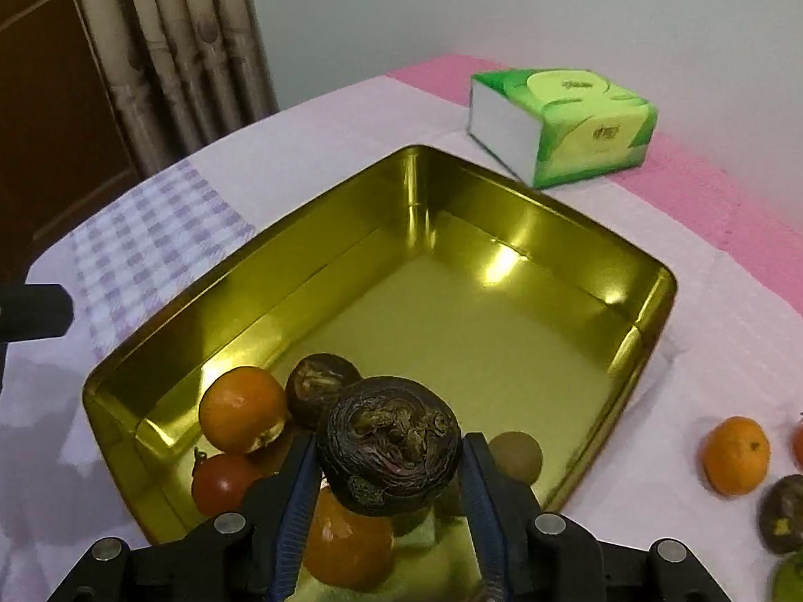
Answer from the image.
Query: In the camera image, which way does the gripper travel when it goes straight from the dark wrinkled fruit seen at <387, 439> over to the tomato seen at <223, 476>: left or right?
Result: left
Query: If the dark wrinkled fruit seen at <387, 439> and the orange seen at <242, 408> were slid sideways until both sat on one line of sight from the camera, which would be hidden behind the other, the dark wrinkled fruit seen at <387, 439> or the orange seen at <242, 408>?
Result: the orange
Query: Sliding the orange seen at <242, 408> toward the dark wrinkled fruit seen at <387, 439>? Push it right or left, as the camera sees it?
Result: right
